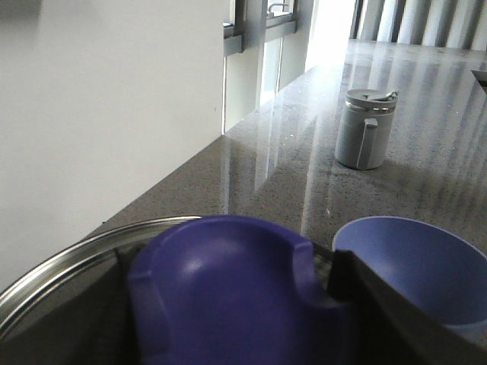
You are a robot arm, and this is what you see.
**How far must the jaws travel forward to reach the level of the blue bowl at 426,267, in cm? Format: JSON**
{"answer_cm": 22.7}

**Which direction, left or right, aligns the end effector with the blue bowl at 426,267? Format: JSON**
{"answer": "right"}

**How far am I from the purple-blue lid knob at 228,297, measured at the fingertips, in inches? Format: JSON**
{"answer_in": 0.9}

